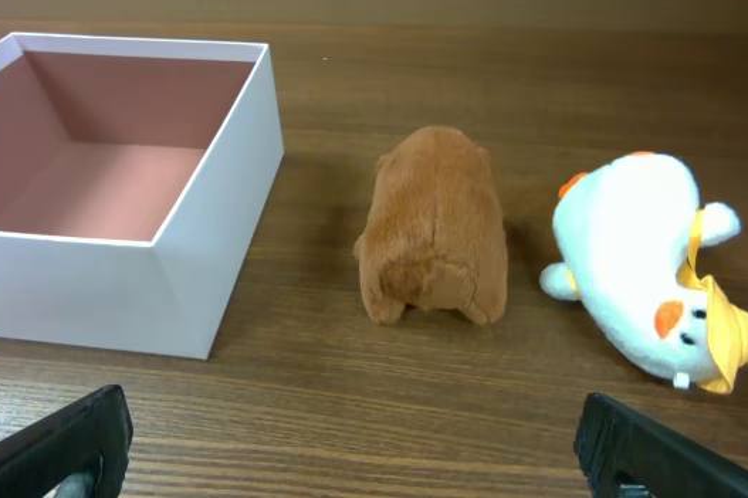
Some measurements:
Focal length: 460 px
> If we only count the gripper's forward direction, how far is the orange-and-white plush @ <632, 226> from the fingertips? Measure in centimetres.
Around 14.9 centimetres forward.
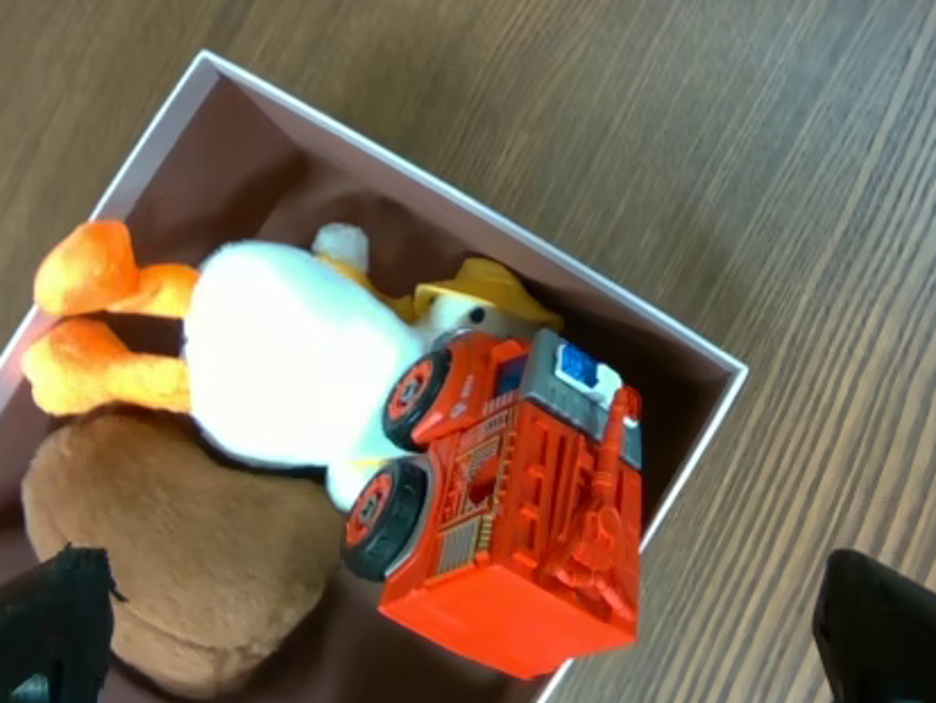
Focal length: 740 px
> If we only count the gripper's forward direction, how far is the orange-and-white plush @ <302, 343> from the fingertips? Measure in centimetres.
Around 14.1 centimetres forward.
